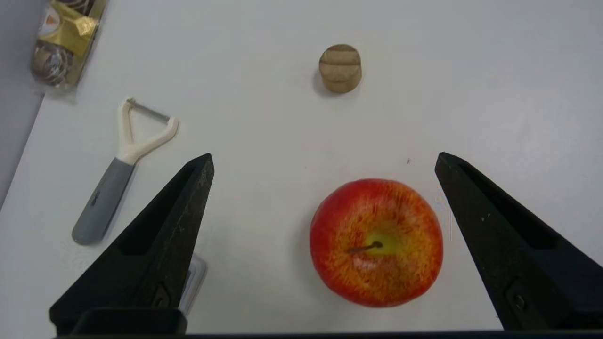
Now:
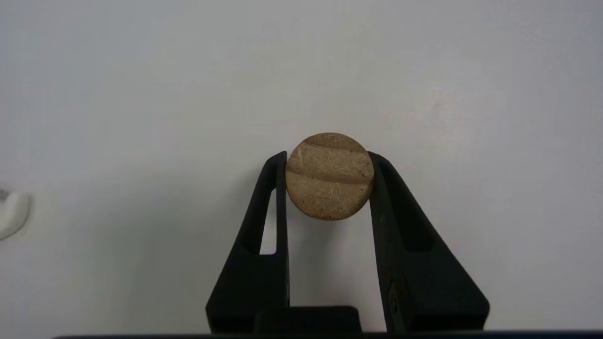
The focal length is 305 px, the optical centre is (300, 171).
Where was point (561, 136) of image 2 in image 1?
[492, 65]
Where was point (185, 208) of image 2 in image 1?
[254, 124]
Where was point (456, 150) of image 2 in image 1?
[418, 79]
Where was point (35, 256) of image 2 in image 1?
[176, 154]
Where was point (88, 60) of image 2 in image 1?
[207, 49]
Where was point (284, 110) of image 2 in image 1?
[311, 65]
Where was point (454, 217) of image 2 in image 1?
[417, 121]
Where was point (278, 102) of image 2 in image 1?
[307, 61]
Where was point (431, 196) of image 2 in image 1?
[401, 108]
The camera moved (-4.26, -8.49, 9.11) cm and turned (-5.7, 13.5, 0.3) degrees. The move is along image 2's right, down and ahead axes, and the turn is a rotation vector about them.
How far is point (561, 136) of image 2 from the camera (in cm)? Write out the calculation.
Match in image 1: (492, 65)
Lens distortion: small
Corrected for the turn = (492, 65) rotated by (5.7, -13.5, -0.3) degrees = (408, 43)
Disparity in x = 408 − 561 = -153 px
Pixels from centre = 408 − 300 = 108 px
Depth = (focal length × move right − pixels from centre × move ahead) / disparity = (305 × (-4.26) − 108 × 9.11) / (-153) = (-1299.3 − 983.88) / (-153) = -2283.18 / (-153) = 14.9 cm
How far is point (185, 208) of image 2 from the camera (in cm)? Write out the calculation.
Match in image 1: (254, 124)
Lens distortion: small
Corrected for the turn = (254, 124) rotated by (5.7, -13.5, -0.3) degrees = (174, 88)
Disparity in y = 88 − 208 = -120 px
Pixels from centre = 88 − 171 = -83 px
Depth = (focal length × move down − pixels from centre × move ahead) / disparity = (305 × (-8.49) − (-83) × 9.11) / (-120) = (-2589.45 − (-756.13)) / (-120) = -1833.32 / (-120) = 15.3 cm
